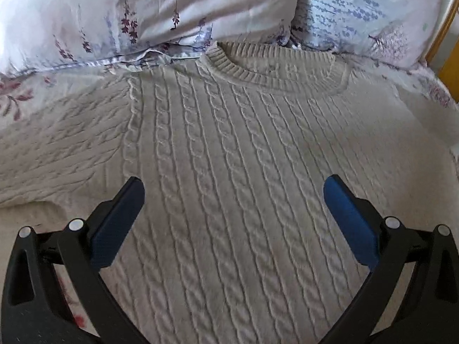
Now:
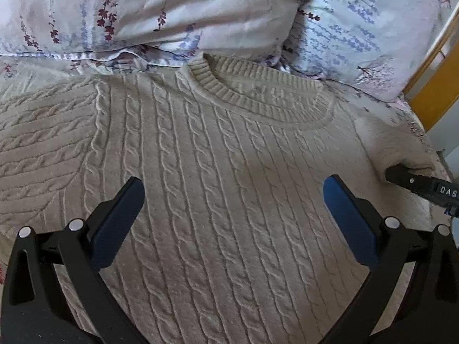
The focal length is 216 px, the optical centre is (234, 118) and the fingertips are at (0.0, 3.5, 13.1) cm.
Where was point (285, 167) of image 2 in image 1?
[299, 131]
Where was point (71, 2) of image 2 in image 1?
[96, 17]
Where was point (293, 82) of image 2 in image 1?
[305, 57]
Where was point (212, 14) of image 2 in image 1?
[218, 8]
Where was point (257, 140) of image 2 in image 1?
[272, 110]
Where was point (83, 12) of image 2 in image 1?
[108, 24]
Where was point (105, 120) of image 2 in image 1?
[139, 106]
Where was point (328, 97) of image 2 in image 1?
[342, 67]
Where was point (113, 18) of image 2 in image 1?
[135, 25]
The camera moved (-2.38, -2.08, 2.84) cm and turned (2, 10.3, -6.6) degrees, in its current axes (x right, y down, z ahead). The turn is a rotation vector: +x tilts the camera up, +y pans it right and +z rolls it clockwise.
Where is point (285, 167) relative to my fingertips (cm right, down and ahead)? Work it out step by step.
Same point in image 1: (299, 131)
Lens distortion: small
Corrected for the turn = (299, 131) rotated by (-2, -10.3, 6.6) degrees = (256, 143)
Shift in x = 256 − 285 = -29 px
Pixels from centre = 256 − 234 = 22 px
Depth = (focal length × move right − pixels from centre × move ahead) / shift = (216 × (-2.38) − 22 × 2.84) / (-29) = (-514.08 − 62.48) / (-29) = -576.56 / (-29) = 19.9 cm
Right of the camera ≈ 4.9 cm
Down from the camera ≈ 4.7 cm
From the fingertips = (right, down, depth) − fingertips = (4.9, 4.7, 19.9) − (0.0, 3.5, 13.1) = (4.9, 1.2, 6.8) cm
Between the fingers? no
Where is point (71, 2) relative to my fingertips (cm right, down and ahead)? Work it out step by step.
Same point in image 1: (96, 17)
Lens distortion: too large to triangulate
Depth by eye ≈ 13.6 cm
Right of the camera ≈ -15.4 cm
Down from the camera ≈ -10.9 cm
From the fingertips = (right, down, depth) − fingertips = (-15.4, -10.9, 13.6) − (0.0, 3.5, 13.1) = (-15.4, -14.4, 0.5) cm
Between the fingers? no
